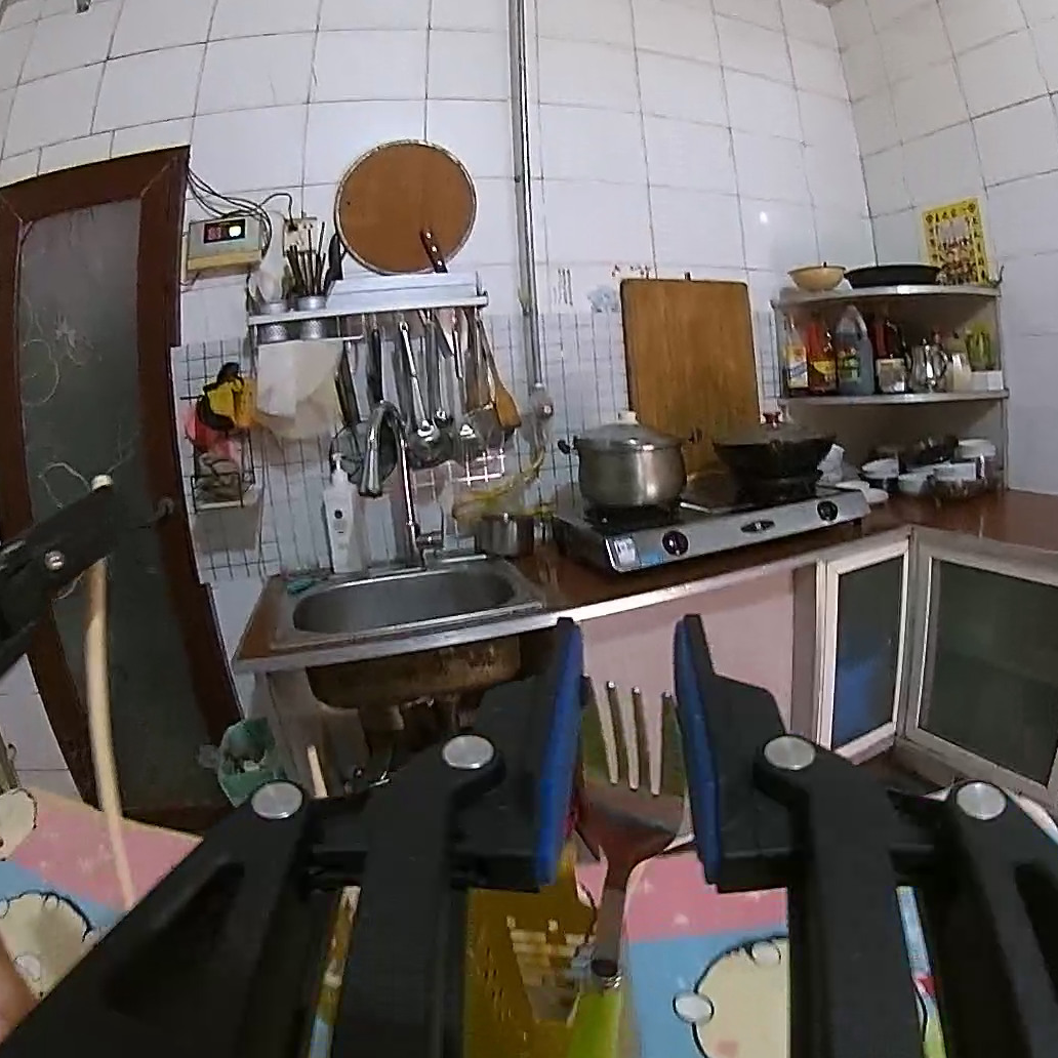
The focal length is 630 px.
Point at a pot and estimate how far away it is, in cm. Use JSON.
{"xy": [631, 463], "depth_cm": 134.2}
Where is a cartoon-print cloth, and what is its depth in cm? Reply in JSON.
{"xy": [704, 959], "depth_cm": 31.9}
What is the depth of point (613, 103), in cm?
167.4
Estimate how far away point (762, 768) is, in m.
0.073
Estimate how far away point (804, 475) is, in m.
1.518
